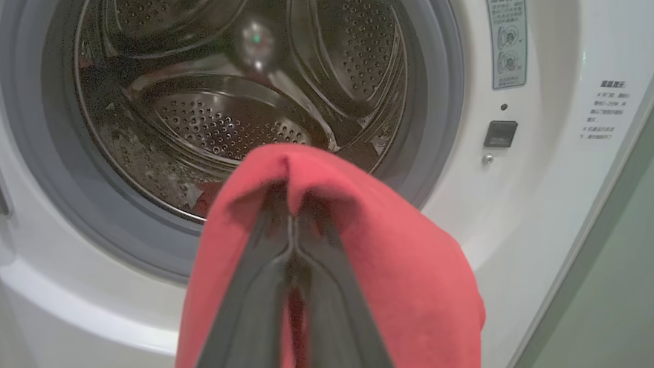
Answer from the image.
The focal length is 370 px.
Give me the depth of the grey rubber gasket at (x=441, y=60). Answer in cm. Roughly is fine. 26 cm.
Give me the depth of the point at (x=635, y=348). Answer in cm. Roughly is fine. 50 cm.
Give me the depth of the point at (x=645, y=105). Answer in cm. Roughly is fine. 28 cm.
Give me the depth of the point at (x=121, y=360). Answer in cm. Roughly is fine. 38 cm.
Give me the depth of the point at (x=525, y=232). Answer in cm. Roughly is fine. 34 cm.
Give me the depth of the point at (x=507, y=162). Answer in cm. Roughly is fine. 31 cm.
